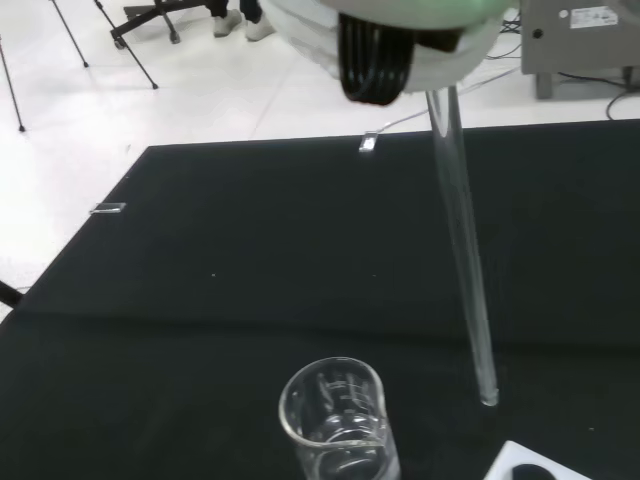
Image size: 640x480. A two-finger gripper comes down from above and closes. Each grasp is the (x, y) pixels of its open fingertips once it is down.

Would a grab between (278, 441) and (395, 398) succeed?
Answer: Yes

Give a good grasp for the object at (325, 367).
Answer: [[274, 446], [401, 400]]

